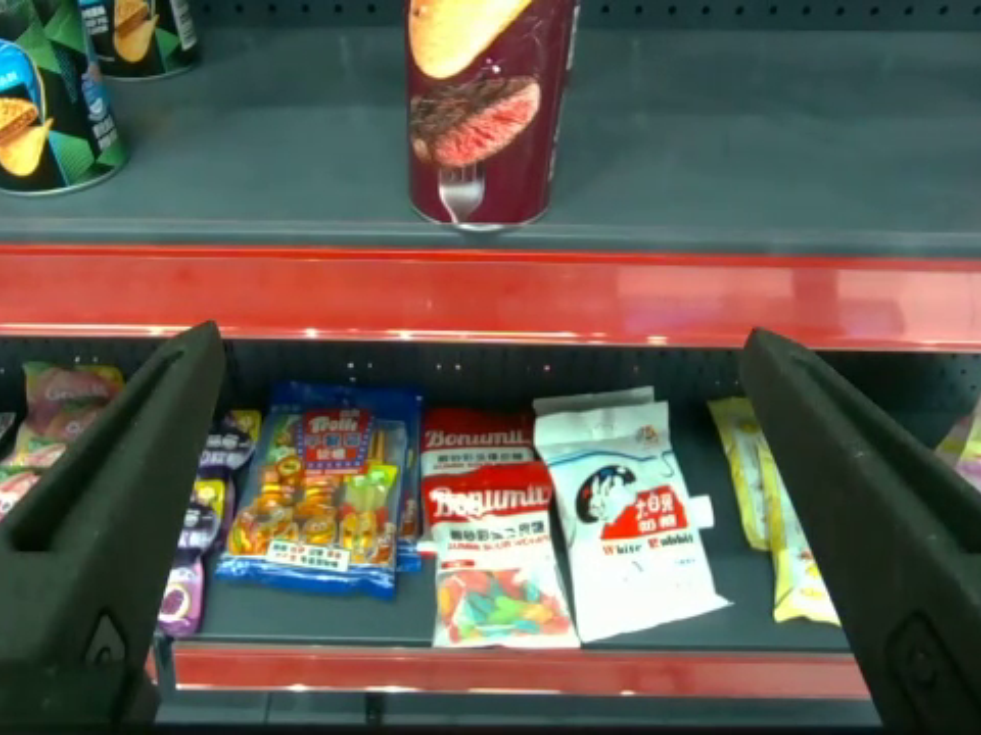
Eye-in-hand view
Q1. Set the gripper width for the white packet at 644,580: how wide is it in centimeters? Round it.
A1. Approx. 12 centimetres.

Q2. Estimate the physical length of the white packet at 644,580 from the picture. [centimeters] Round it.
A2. Approx. 21 centimetres.

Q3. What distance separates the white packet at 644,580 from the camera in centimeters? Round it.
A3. Approx. 60 centimetres.

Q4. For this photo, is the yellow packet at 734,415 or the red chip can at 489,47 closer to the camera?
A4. The red chip can.

